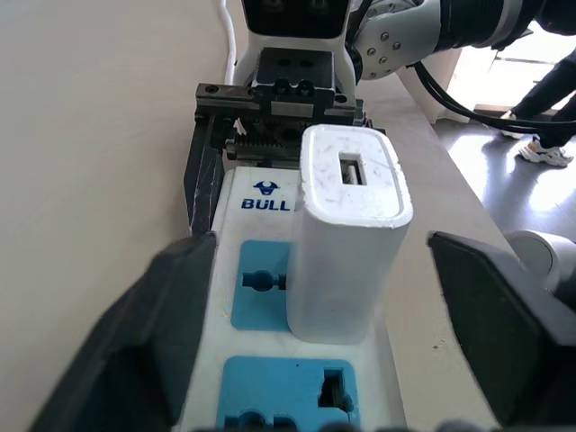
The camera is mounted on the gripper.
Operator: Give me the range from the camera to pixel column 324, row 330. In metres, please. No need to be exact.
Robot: 0.10 metres
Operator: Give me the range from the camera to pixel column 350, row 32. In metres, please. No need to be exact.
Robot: 0.22 metres
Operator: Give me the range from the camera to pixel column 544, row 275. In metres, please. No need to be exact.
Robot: 0.31 metres
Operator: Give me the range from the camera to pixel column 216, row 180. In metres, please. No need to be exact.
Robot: 0.15 metres
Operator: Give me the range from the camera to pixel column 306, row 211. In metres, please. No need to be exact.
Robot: 0.07 metres
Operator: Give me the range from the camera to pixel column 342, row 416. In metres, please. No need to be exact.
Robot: 0.09 metres
